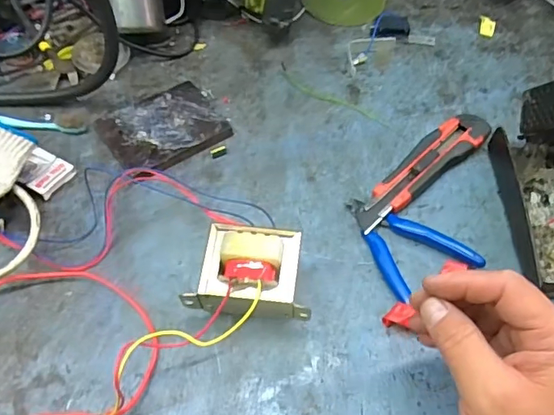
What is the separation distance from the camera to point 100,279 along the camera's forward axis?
0.406 meters

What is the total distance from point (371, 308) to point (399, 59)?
1.027ft

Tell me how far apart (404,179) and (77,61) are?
0.355 metres

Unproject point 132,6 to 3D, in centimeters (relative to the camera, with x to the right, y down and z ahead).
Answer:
(-14.7, -20.5, 53.2)

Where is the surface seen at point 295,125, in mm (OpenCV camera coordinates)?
(19, -82, 509)

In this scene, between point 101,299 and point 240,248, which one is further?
point 101,299

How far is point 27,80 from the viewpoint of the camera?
21.41 inches

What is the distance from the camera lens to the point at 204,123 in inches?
19.35

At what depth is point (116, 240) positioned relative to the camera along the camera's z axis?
43.1 centimetres

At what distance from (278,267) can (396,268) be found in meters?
0.106

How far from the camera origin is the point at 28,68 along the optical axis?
1.817ft

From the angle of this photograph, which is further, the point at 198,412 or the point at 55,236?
the point at 55,236

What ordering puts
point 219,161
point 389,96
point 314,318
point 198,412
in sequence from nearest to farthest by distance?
point 198,412, point 314,318, point 219,161, point 389,96

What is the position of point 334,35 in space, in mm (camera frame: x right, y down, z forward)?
(68, -201, 594)

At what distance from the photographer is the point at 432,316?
29.0 centimetres

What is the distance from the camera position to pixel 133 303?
15.58 inches

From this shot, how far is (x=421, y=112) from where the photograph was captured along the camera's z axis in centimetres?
51.9

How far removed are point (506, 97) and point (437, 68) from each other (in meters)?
0.083

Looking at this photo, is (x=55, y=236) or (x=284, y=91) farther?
(x=284, y=91)

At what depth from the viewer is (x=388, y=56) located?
57.3 cm

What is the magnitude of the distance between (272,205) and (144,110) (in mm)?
163

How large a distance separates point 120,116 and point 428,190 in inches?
11.80

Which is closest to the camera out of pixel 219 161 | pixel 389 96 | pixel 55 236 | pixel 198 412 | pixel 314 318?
pixel 198 412
